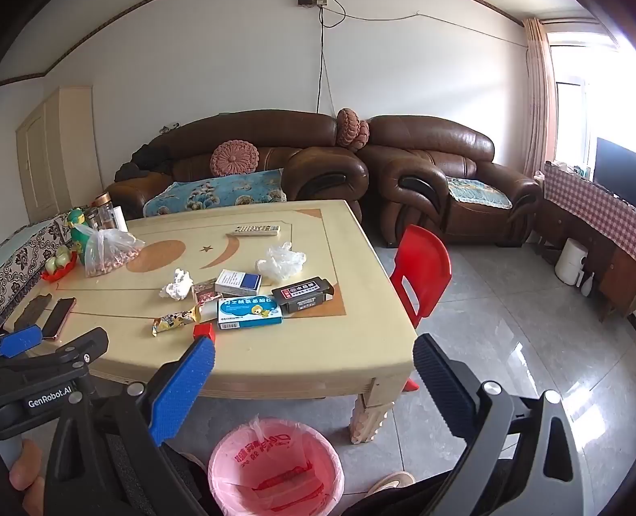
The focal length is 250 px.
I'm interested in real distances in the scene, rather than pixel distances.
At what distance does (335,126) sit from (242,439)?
79.90 inches

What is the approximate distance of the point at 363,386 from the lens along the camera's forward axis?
0.400 m

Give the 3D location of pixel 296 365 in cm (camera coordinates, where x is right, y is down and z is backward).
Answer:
(-3.2, 16.1, -35.0)

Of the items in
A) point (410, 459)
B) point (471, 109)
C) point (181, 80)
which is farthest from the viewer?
point (471, 109)

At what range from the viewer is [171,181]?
5.527 ft

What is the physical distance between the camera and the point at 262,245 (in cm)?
67.9

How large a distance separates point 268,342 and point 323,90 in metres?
2.151

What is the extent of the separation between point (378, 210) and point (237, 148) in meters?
1.112

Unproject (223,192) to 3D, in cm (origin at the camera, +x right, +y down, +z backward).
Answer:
(-55.9, -39.5, -137.8)

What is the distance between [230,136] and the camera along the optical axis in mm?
1711

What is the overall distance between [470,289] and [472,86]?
7.054 ft

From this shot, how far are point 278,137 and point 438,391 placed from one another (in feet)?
6.481

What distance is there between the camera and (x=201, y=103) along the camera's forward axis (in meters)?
1.755

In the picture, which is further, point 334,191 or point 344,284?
point 334,191

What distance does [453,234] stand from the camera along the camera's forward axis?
1.534 metres

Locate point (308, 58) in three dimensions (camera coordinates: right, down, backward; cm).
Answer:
(-6.8, -174.8, -165.3)

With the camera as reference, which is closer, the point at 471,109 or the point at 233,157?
the point at 233,157

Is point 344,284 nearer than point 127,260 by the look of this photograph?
Yes

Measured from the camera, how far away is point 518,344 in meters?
0.841

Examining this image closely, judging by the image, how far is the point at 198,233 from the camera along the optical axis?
769mm

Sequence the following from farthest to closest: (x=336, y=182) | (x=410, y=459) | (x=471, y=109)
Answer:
(x=471, y=109) → (x=336, y=182) → (x=410, y=459)

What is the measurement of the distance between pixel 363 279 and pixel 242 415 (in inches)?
23.62

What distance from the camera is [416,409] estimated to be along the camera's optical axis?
67.4cm
